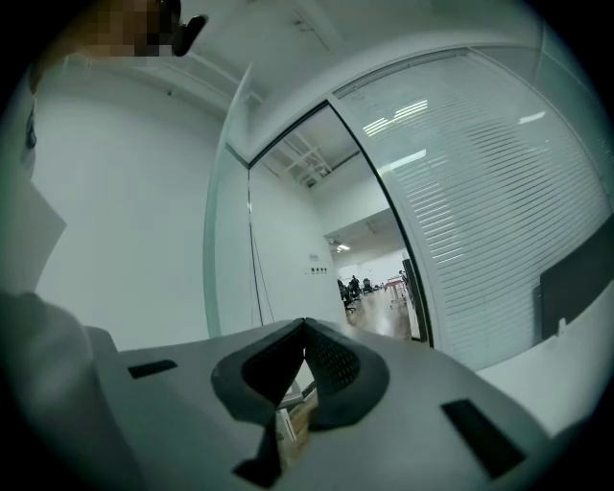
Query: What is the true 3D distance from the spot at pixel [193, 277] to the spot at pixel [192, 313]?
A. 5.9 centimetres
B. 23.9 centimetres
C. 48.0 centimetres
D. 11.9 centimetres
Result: B
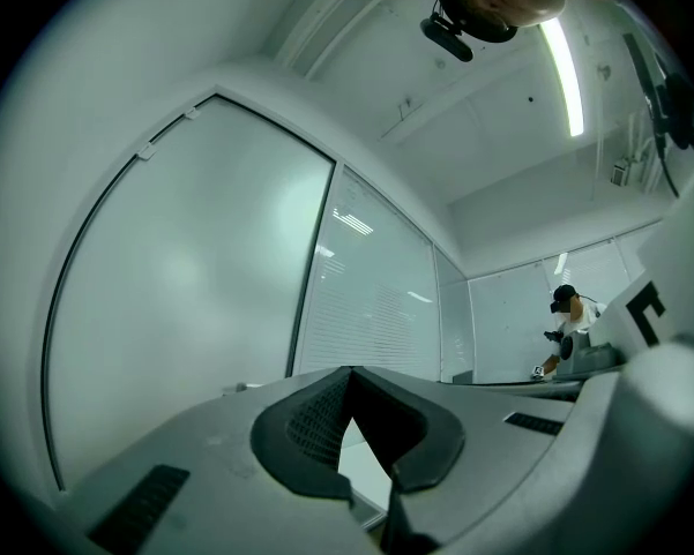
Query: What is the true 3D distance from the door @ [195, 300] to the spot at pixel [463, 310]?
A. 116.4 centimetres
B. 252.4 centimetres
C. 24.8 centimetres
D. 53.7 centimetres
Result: B
